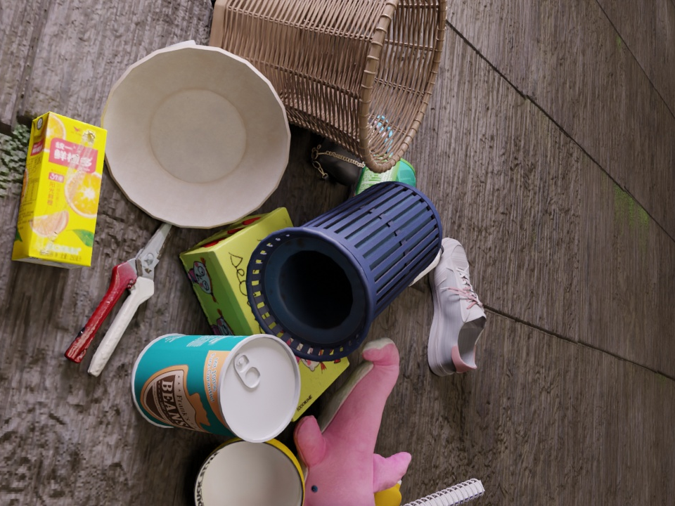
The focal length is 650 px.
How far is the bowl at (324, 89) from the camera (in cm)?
86.5
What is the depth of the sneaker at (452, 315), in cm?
107.9
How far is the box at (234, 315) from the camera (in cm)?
75.5
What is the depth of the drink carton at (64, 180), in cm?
59.3
